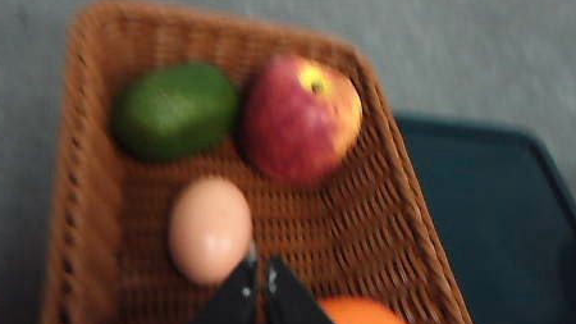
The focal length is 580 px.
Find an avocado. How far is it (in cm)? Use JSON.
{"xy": [177, 110], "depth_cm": 31.6}
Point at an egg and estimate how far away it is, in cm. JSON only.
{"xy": [211, 219], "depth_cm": 29.4}
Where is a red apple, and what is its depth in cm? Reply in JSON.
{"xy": [302, 108], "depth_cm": 32.5}
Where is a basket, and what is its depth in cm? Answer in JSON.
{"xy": [117, 302], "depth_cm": 28.7}
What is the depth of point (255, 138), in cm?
34.2
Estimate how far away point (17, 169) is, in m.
0.331
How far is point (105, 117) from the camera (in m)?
0.324
